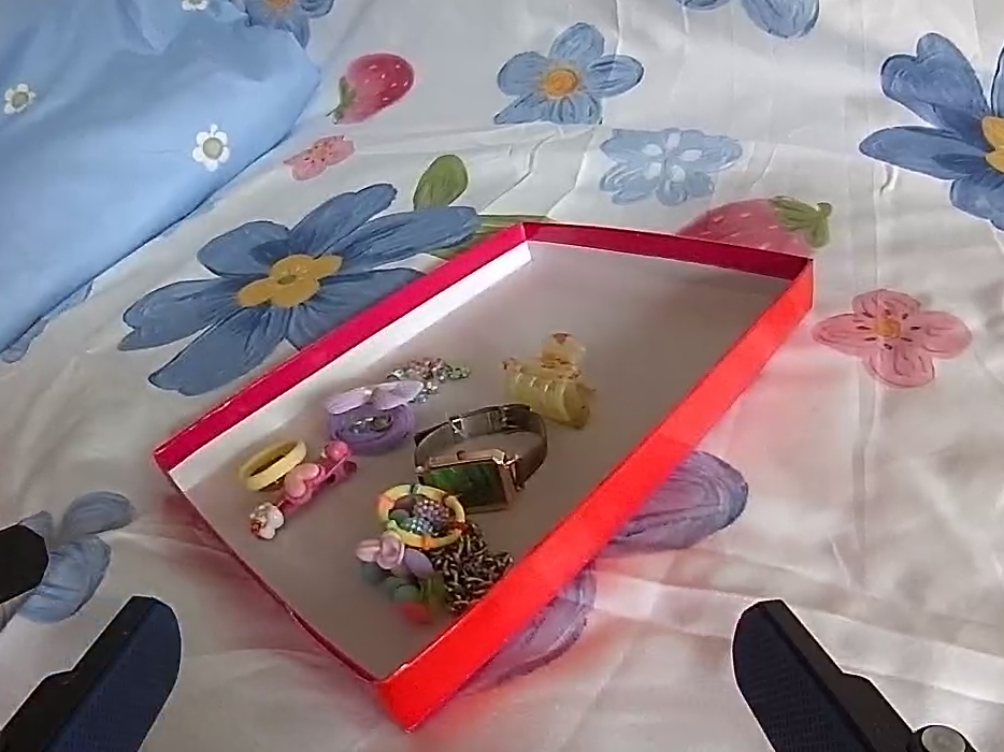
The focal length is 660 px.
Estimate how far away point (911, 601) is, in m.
0.168
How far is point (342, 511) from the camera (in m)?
0.282
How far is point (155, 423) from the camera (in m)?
0.372
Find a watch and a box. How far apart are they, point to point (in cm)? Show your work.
Watch: at (484, 480), depth ≈ 25.2 cm
Box: at (675, 320), depth ≈ 33.1 cm
Difference in the image plane ≈ 12.8 cm
Depth difference = 33.1 − 25.2 = 7.9 cm
Straight-line distance = √(difference in the image plane² + depth difference²) = √(12.8² + 7.9²) = 15.0 cm
